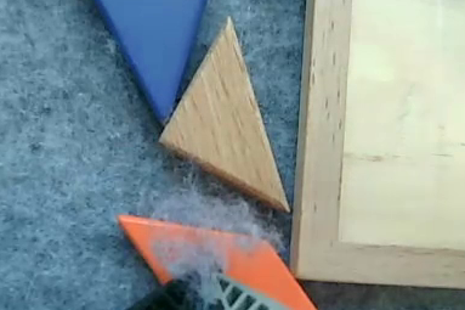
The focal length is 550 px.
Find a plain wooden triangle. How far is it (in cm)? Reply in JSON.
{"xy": [222, 134], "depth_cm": 12.5}
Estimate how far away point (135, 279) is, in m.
0.129
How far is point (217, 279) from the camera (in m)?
0.123
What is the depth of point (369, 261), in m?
0.128
